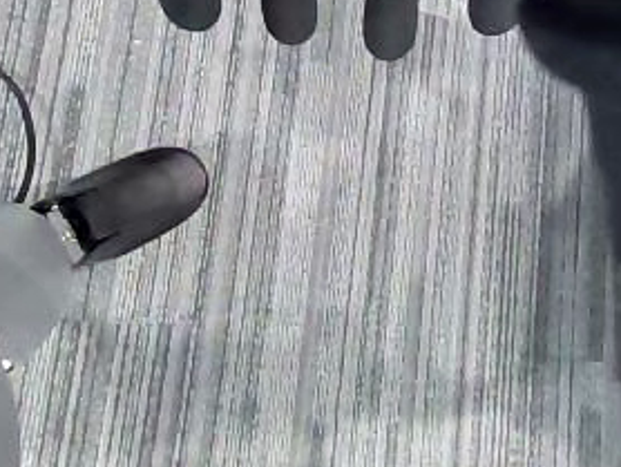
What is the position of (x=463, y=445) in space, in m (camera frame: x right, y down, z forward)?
(0.139, 0.190, 0.622)

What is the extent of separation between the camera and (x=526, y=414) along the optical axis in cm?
64.0

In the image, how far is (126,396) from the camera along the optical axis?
1.807 ft

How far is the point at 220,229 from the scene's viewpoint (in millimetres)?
566

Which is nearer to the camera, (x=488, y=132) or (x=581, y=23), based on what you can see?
(x=581, y=23)

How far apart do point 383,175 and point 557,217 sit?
0.623ft

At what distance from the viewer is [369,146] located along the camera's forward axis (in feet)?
1.969

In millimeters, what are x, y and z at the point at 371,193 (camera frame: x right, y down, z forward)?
(55, -37, 601)

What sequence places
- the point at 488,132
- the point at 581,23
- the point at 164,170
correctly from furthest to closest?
the point at 488,132
the point at 164,170
the point at 581,23

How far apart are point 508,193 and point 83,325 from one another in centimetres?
38.6

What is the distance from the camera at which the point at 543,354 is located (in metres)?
0.646

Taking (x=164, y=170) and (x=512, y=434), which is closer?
(x=164, y=170)

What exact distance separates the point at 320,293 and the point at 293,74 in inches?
7.47

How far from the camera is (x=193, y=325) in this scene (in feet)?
1.843

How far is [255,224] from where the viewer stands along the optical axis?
573mm

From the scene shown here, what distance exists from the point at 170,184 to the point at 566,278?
38.8 cm

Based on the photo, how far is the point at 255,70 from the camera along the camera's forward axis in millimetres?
573

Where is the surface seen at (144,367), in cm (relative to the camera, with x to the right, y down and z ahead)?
(-12.6, 10.1, 55.3)

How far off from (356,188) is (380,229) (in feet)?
0.139

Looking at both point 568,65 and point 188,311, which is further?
point 188,311

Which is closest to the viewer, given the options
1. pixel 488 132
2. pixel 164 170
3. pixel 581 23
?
pixel 581 23

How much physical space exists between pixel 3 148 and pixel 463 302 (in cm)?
39.9

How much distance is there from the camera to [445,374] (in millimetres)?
618
